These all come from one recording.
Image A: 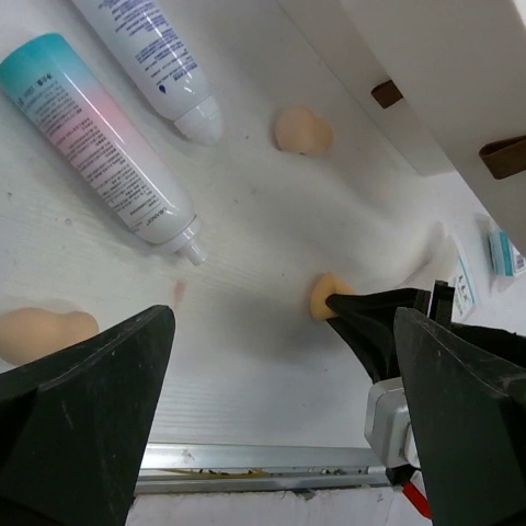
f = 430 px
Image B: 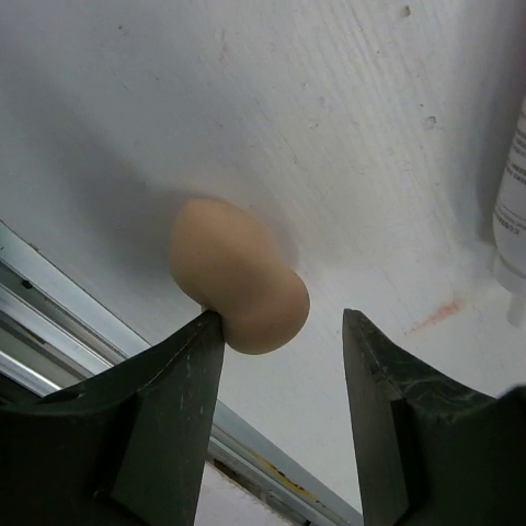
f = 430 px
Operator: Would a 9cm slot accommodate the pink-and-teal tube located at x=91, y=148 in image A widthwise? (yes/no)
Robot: yes
